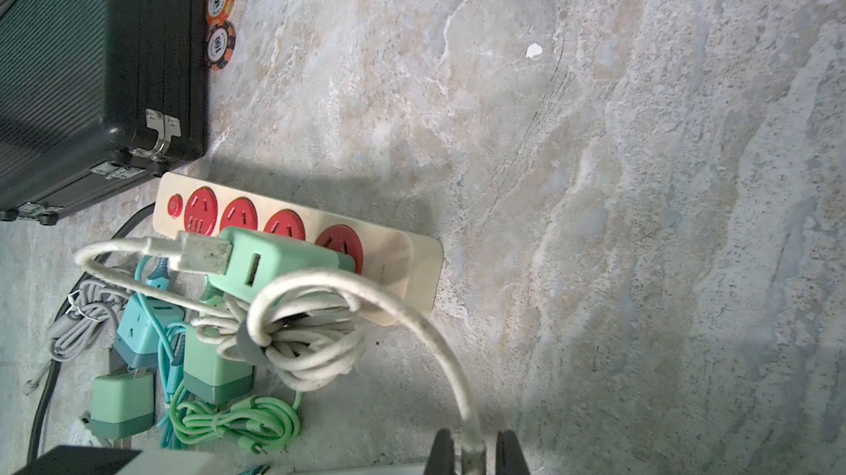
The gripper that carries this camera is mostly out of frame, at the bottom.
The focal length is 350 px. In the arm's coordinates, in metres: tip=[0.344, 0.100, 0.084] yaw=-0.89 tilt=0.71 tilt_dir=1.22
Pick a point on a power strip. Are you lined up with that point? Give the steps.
Power strip: at (399, 259)
Where the gripper would land if it went straight down: (542, 386)
Error right in the image ≈ -0.064 m
Error up in the image ≈ 0.057 m
Image right, in the arm's axes = (cos(yaw), sin(yaw)) = (cos(-0.89), sin(-0.89)) = (0.629, -0.777)
Image up, in the arm's axes = (-sin(yaw), cos(yaw)) = (0.777, 0.629)
Move = error right × image right + error up × image up = -0.064 × (0.629, -0.777) + 0.057 × (0.777, 0.629) = (0.004, 0.086) m
New position = tip + move = (0.344, 0.100) + (0.004, 0.086) = (0.348, 0.186) m
Distance to move = √(0.004² + 0.086²) = 0.086 m
Lined up (within 0.02 m)? 0.086 ≥ 0.02, so no
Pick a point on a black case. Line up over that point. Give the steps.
Black case: at (95, 50)
Where the gripper would land if it went straight down: (542, 386)
Error right in the image ≈ -0.322 m
Error up in the image ≈ 0.213 m
Image right, in the arm's axes = (cos(yaw), sin(yaw)) = (cos(-0.89), sin(-0.89)) = (0.629, -0.777)
Image up, in the arm's axes = (-sin(yaw), cos(yaw)) = (0.777, 0.629)
Move = error right × image right + error up × image up = -0.322 × (0.629, -0.777) + 0.213 × (0.777, 0.629) = (-0.037, 0.384) m
New position = tip + move = (0.344, 0.100) + (-0.037, 0.384) = (0.307, 0.484) m
Distance to move = √((-0.037)² + 0.384²) = 0.386 m
Lined up already (within 0.02 m)? 0.386 ≥ 0.02, so no
